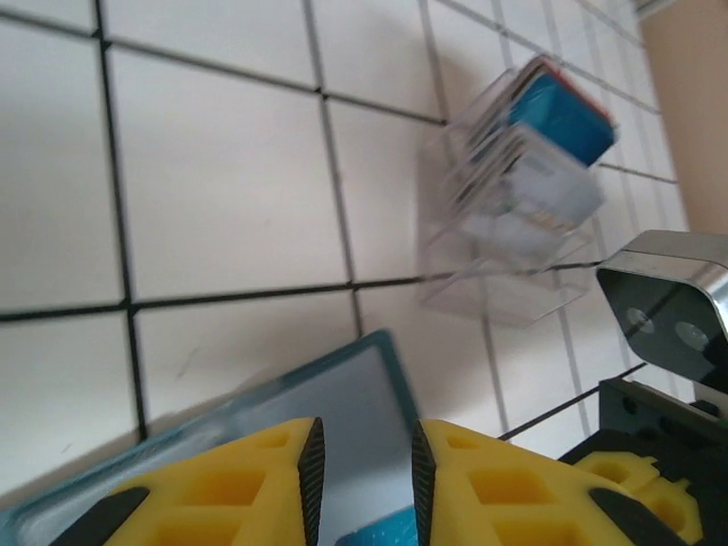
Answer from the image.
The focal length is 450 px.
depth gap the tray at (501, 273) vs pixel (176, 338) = 136 mm
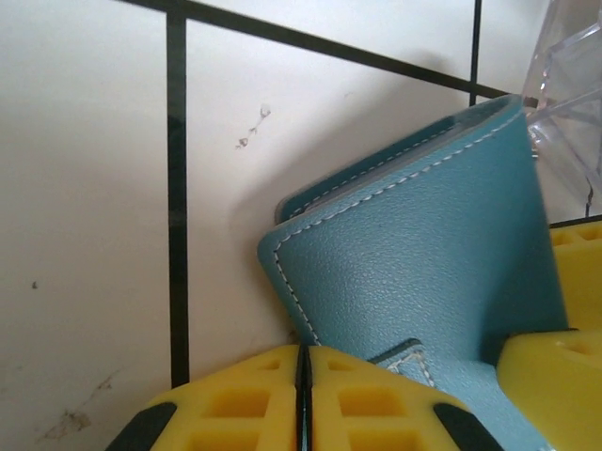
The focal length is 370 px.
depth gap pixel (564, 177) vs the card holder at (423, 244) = 80 mm
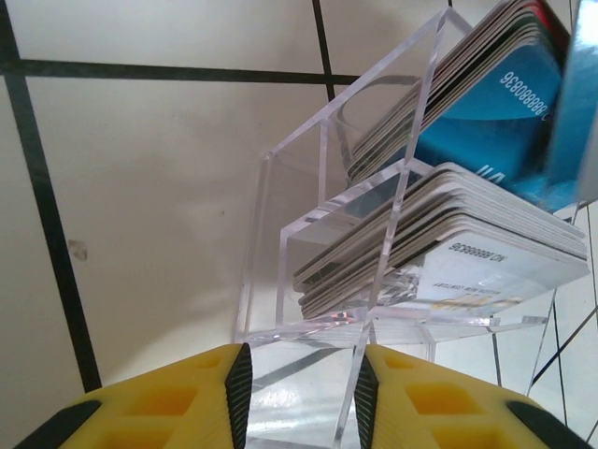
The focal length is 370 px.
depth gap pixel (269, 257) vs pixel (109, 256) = 29 mm
